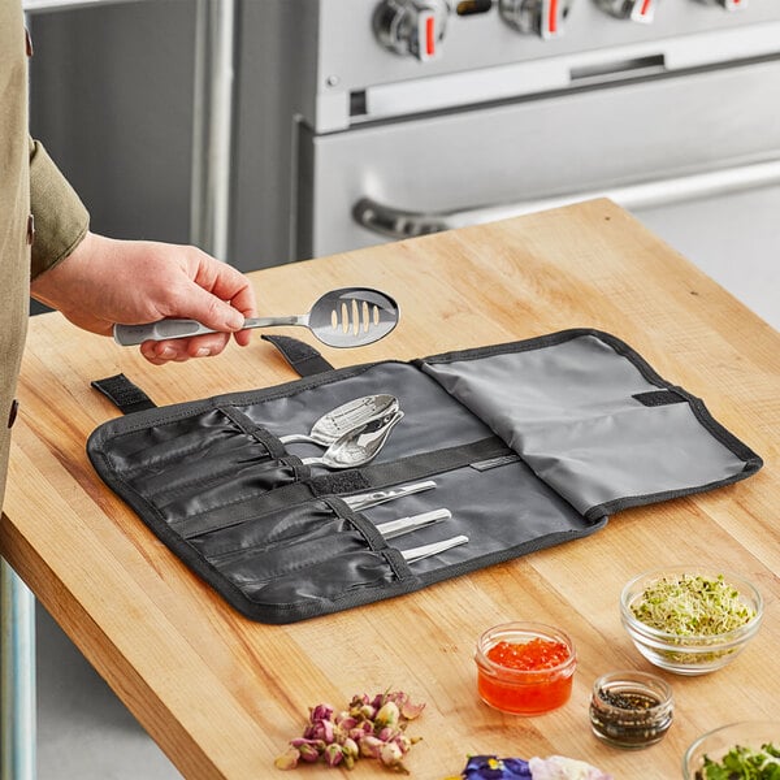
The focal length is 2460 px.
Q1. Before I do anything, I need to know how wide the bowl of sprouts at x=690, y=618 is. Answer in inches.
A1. Close to 3.5 in.

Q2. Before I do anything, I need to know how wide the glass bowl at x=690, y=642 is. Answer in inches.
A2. Close to 3.3 in.

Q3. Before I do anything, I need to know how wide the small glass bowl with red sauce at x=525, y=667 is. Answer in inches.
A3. Close to 2.3 in.

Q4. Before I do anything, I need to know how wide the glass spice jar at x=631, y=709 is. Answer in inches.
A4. Close to 2.0 in.

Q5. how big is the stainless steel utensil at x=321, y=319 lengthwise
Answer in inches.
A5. 8.5 in.

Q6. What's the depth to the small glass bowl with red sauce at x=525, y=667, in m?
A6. 1.517 m.

